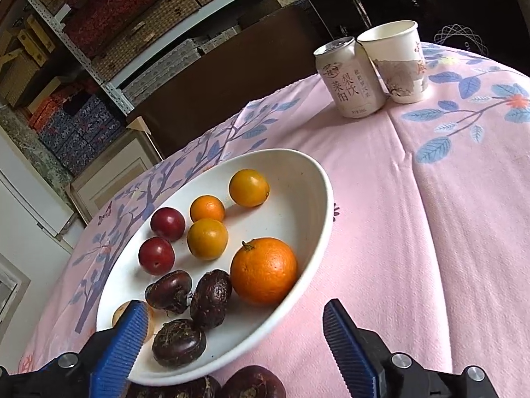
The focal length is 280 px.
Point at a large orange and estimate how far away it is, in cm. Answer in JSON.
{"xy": [264, 270], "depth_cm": 16.5}
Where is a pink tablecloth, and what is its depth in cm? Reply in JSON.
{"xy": [465, 238], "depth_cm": 13.1}
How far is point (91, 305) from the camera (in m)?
0.367
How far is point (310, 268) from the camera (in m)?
0.151
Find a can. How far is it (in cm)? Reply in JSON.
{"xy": [350, 79], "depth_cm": 26.1}
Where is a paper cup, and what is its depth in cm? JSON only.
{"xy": [396, 61], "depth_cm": 21.8}
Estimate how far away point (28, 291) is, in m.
1.077
